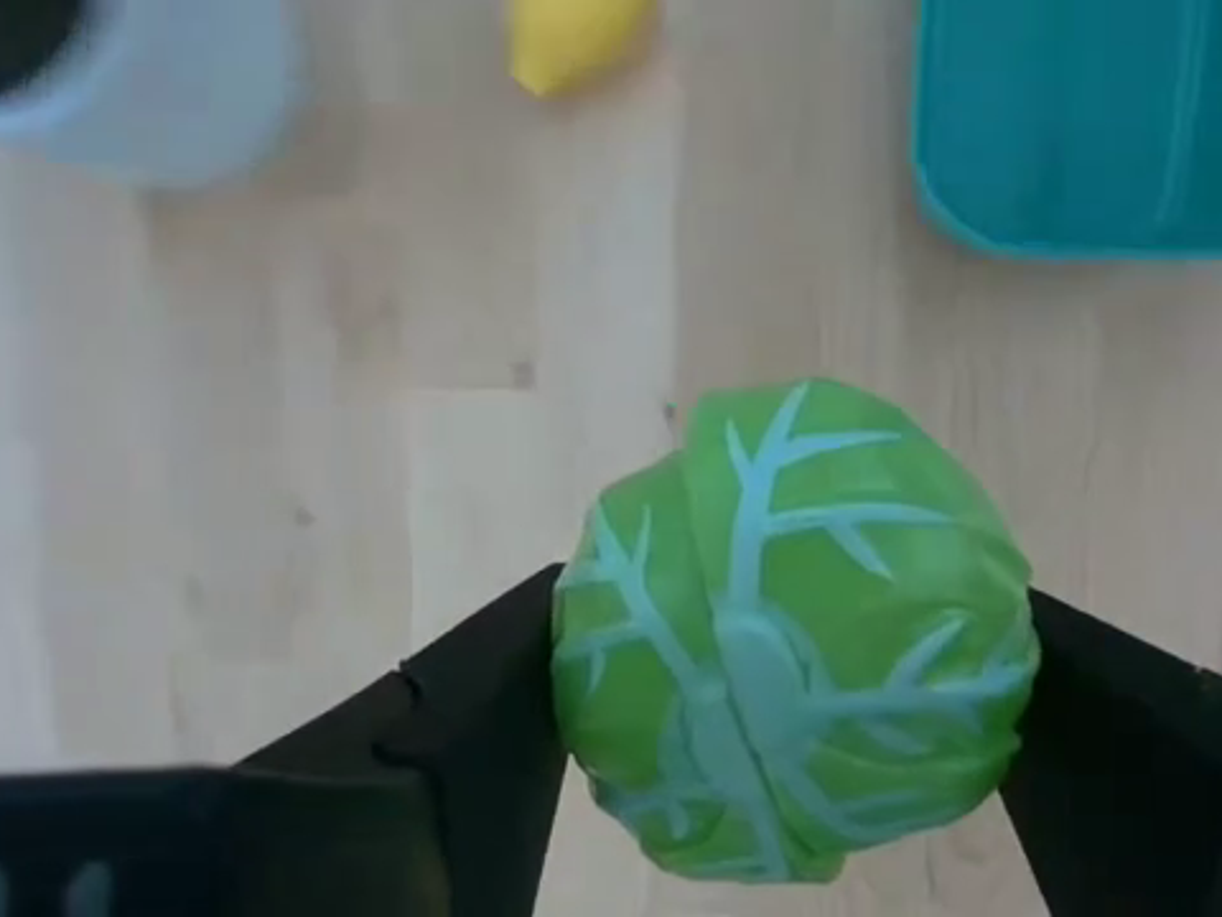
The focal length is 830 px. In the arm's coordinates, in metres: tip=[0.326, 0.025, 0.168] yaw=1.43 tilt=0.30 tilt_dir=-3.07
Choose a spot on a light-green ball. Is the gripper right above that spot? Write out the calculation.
Light-green ball: at (787, 632)
Spot straight below the gripper: (781, 611)
Offset right in the image ≈ 0.000 m
Offset up in the image ≈ 0.007 m (as if seen from straight overhead; perspective puts the point's pixel below the landing spot)
Image right, in the arm's axes = (cos(yaw), sin(yaw)) = (cos(1.43), sin(1.43)) = (0.140, 0.990)
Image up, in the arm's axes = (-sin(yaw), cos(yaw)) = (-0.990, 0.140)
Move = offset right × image right + offset up × image up = 0.000 × (0.140, 0.990) + 0.007 × (-0.990, 0.140) = (-0.007, 0.001) m
Target = tip + move = (0.326, 0.025) + (-0.007, 0.001) = (0.319, 0.026) m
Distance to move = √((-0.007)² + 0.001²) = 0.007 m
Lined up (within 0.02 m)? 0.007 < 0.02, so yes
